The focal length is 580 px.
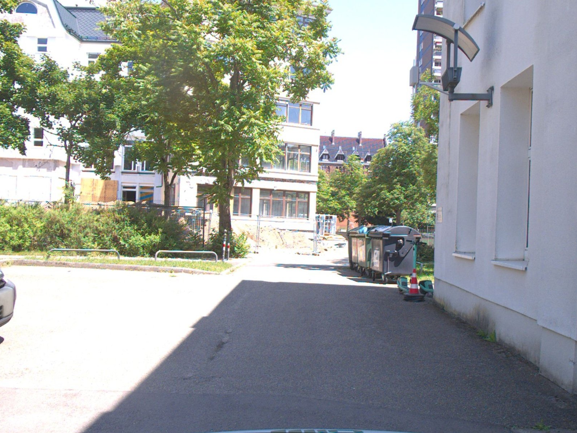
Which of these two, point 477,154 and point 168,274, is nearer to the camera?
point 477,154

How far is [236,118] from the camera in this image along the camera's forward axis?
67.9ft

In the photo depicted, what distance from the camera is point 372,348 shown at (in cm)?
704

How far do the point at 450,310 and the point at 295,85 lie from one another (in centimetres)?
1715

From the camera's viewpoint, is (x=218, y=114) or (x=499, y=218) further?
(x=218, y=114)

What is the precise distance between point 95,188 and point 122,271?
42.3 metres

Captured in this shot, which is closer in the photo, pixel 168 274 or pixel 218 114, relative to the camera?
pixel 168 274

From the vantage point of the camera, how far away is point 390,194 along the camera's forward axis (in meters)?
62.5

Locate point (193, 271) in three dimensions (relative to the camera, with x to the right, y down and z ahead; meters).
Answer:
(-2.50, 1.39, 15.33)

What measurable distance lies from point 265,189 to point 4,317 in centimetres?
4676

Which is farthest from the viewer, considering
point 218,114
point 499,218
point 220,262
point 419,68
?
point 218,114

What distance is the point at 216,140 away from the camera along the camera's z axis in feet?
70.2

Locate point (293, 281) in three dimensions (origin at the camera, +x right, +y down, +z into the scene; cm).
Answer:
(11, 152, 1415)

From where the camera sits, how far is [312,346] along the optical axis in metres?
7.11

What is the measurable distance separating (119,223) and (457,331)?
16229 millimetres

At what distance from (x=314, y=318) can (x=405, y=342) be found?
76.0 inches

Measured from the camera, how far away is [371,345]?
7183 millimetres

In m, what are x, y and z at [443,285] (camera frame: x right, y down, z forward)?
(2.88, 1.22, 10.87)

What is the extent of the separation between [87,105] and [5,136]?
10.6 feet

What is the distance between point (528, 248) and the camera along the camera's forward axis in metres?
7.66

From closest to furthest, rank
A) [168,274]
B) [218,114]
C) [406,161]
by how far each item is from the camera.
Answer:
[168,274] < [218,114] < [406,161]

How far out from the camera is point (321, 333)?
7.76 metres

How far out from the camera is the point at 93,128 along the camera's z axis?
22681mm
